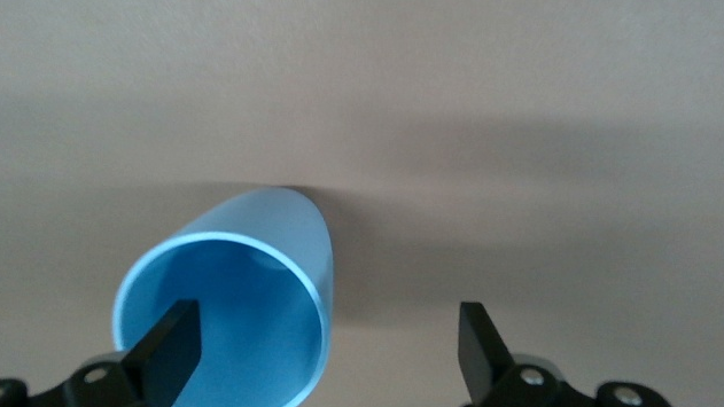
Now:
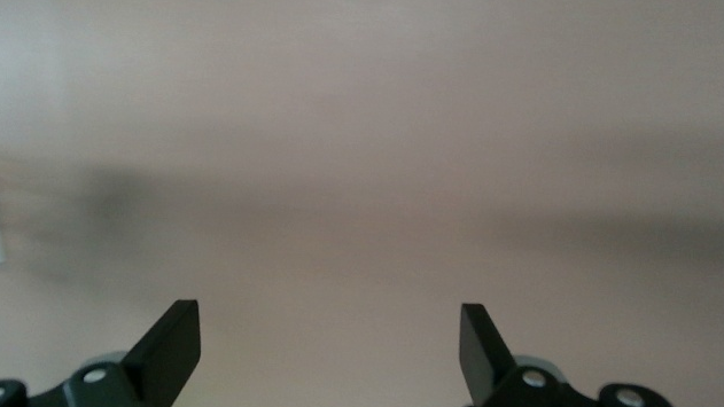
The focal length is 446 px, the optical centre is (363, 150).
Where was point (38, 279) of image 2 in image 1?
out of view
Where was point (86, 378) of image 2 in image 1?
on the gripper
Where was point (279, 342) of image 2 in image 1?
out of view
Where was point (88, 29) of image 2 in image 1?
out of view
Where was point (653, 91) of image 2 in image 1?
[248, 71]
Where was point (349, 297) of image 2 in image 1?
out of view
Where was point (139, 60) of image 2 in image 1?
out of view
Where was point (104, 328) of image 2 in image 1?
out of view
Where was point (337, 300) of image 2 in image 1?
out of view
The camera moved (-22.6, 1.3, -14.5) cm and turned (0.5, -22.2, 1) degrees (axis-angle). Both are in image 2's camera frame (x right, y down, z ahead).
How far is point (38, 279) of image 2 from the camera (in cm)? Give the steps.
In image 1: out of view, so can't triangulate
Depth by eye: about 81.3 cm
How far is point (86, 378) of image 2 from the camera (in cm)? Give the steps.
In image 1: it moves with the camera, so can't triangulate
Depth by eye: about 10.2 cm
